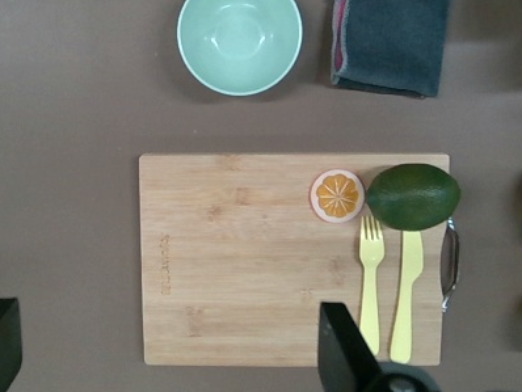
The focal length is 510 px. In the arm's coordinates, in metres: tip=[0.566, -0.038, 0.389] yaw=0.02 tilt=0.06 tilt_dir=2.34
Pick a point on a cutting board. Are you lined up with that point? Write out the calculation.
Cutting board: at (245, 258)
Spot straight below the gripper: (208, 159)
Offset right in the image ≈ 0.038 m
Offset up in the image ≈ -0.110 m
Image right, in the arm's axes = (cos(yaw), sin(yaw)) = (cos(0.02), sin(0.02)) = (1.000, 0.020)
Image up, in the arm's axes = (-sin(yaw), cos(yaw)) = (-0.020, 1.000)
Move = offset right × image right + offset up × image up = 0.038 × (1.000, 0.020) + (-0.110) × (-0.020, 1.000) = (0.040, -0.109) m
Target = tip + move = (0.566, -0.038) + (0.040, -0.109) = (0.606, -0.147) m
Distance to move = √(0.040² + (-0.109)²) = 0.116 m
Lined up (within 0.02 m)? 0.116 ≥ 0.02, so no
